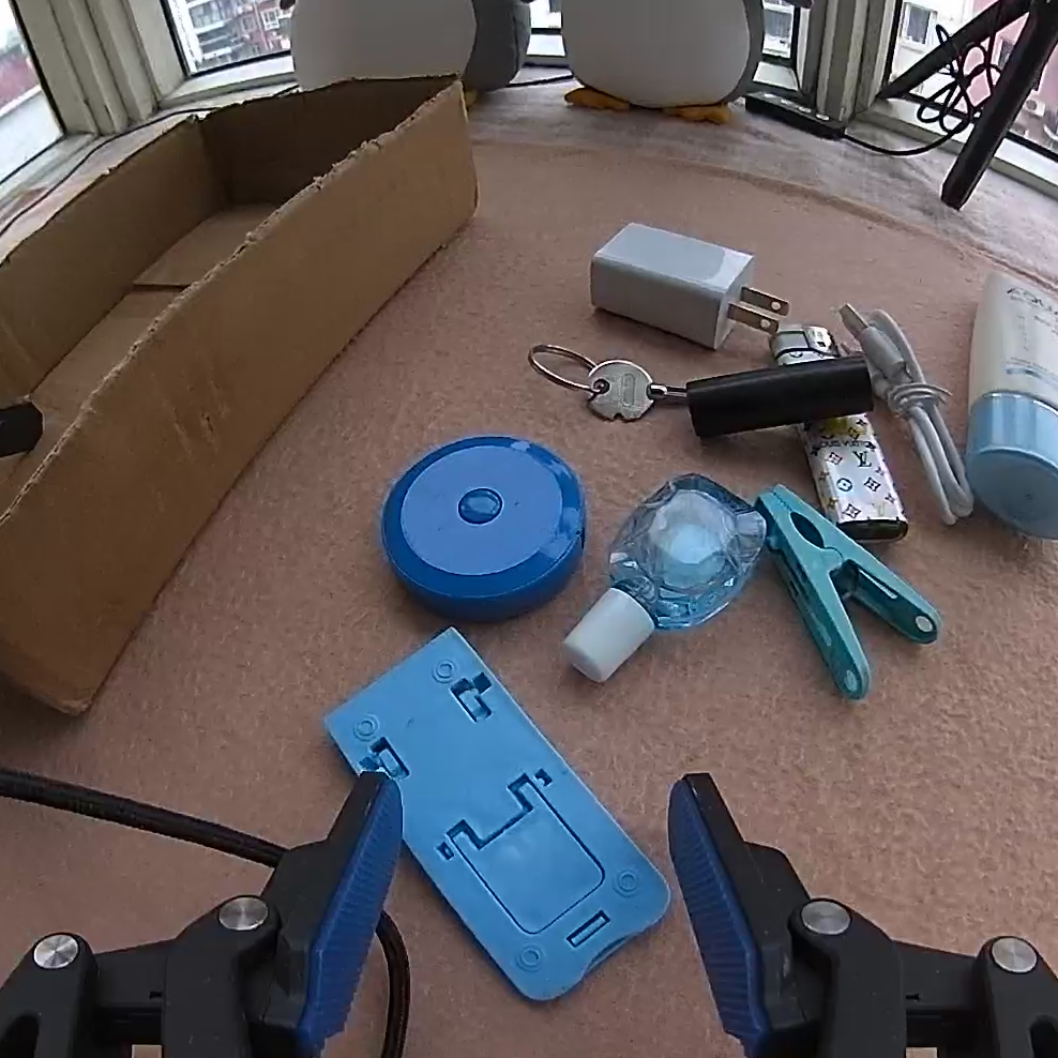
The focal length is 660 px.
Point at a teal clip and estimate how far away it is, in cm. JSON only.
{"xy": [824, 567], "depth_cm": 14.2}
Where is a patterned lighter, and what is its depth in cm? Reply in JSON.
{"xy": [847, 465], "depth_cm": 15.9}
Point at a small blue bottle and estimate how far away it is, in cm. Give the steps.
Position in the image: (686, 553)
Opposite edges: (610, 552), (710, 618)
Apparent size = √((710 - 610)² + (618 - 552)²) = 120 px
Physical size ≈ 2.7 cm
Depth = focal length × physical size / apparent size = 660 × 2.7 / 120 = 14.9 cm
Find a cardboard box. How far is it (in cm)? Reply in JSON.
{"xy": [168, 316], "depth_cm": 12.6}
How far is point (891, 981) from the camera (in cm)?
6.0
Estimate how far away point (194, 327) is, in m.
0.135
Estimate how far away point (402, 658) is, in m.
0.153
